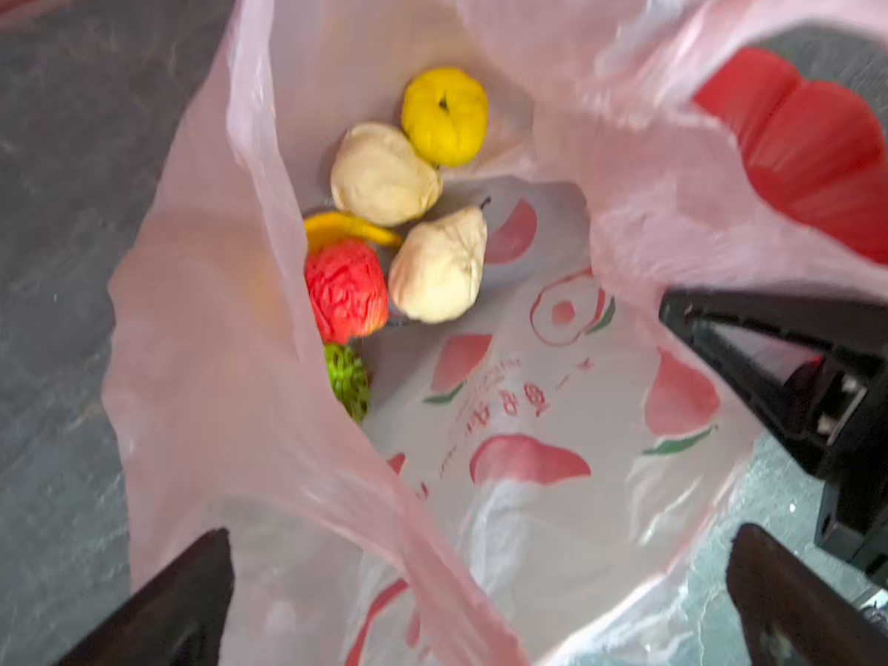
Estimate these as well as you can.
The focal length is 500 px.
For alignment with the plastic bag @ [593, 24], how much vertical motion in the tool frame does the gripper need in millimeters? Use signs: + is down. -83
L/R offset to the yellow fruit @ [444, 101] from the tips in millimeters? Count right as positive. -28
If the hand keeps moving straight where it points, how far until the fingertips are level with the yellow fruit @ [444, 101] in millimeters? 347
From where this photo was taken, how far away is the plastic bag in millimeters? 118
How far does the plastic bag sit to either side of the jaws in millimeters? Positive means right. +26
